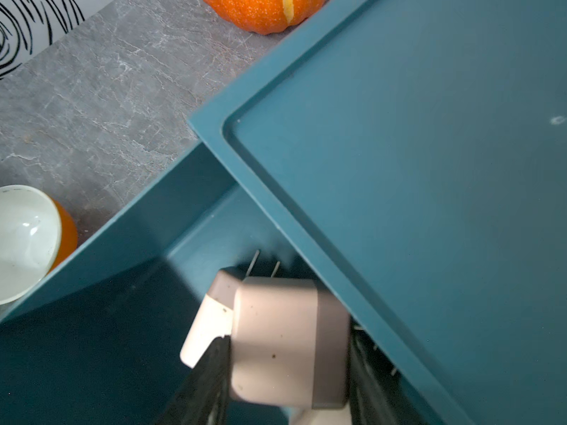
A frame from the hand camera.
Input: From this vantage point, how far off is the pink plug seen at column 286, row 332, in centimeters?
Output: Looks like 8.6 centimeters.
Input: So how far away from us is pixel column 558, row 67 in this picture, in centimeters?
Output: Approximately 8.9 centimeters.
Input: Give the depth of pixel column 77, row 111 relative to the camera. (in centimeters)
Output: It's about 34.6 centimeters away.
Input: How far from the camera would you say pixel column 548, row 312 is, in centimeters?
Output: Roughly 7.3 centimeters.
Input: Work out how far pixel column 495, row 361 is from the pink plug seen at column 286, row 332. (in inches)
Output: Just about 2.5 inches.
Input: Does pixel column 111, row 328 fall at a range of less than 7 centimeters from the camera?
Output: nope
